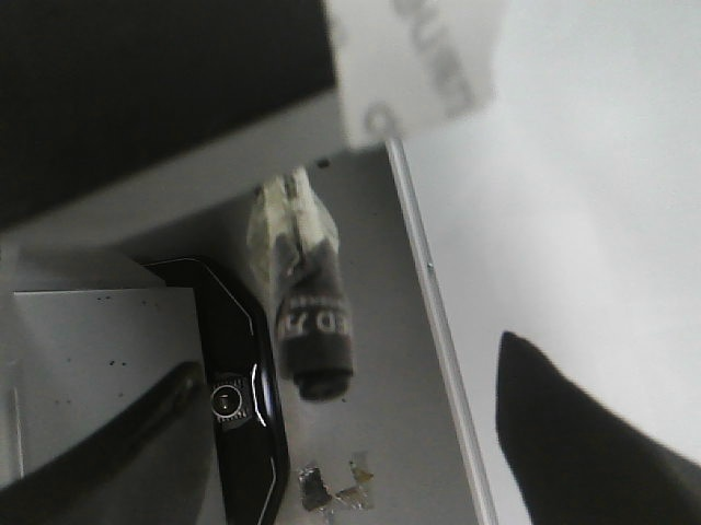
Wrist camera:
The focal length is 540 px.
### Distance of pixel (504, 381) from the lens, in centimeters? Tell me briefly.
From the viewpoint of this photo, pixel (504, 381) is 11.5 cm away.

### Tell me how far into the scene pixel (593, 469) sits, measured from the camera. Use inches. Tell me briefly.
The estimated depth of pixel (593, 469) from the camera is 3.0 in.

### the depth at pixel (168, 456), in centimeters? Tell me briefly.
Pixel (168, 456) sits 9.1 cm from the camera.

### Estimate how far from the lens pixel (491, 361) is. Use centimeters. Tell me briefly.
Measured from the camera, pixel (491, 361) is 36.5 cm away.

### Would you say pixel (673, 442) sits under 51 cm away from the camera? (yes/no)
yes

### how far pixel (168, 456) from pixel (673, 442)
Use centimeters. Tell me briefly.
From pixel (168, 456) to pixel (673, 442) it is 27.1 cm.

